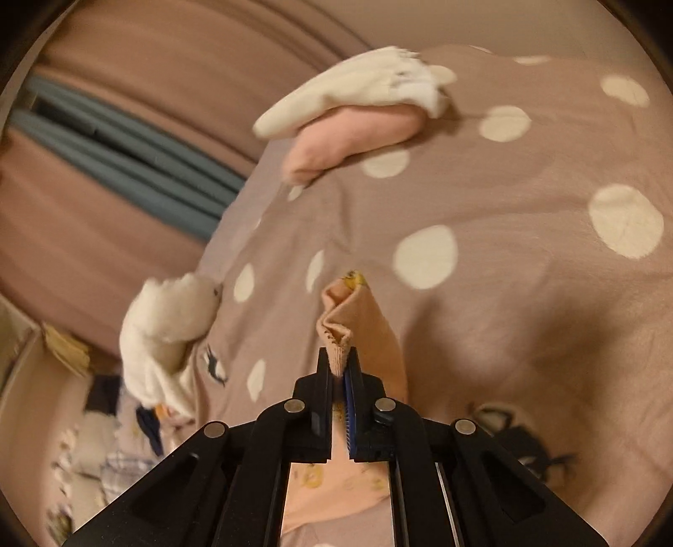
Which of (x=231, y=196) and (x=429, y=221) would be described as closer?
(x=429, y=221)

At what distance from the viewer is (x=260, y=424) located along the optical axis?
0.215ft

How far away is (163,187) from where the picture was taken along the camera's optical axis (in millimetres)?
915

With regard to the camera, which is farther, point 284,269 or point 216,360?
point 216,360

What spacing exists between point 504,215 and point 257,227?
472 mm

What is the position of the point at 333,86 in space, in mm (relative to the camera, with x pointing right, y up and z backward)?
(-3, 267, -265)

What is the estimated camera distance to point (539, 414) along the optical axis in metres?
0.102

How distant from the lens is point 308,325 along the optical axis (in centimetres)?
32.4

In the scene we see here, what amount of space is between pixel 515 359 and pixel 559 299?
0.158ft

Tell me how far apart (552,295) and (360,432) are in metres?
0.148

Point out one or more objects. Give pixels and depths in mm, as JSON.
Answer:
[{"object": "white fluffy garment", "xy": [168, 328], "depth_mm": 449}, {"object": "peach sleeve cuff", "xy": [339, 337], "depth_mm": 113}, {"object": "polka-dot bedspread", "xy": [505, 295], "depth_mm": 153}]

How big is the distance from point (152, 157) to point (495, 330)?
1.289 m

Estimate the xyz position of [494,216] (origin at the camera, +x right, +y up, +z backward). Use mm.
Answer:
(132, 60, -181)

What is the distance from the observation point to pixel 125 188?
83.9 cm

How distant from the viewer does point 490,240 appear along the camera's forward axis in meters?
0.178

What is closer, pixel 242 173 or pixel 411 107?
pixel 411 107

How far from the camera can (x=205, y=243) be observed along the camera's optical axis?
115.3cm

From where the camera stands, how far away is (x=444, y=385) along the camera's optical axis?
0.532 ft
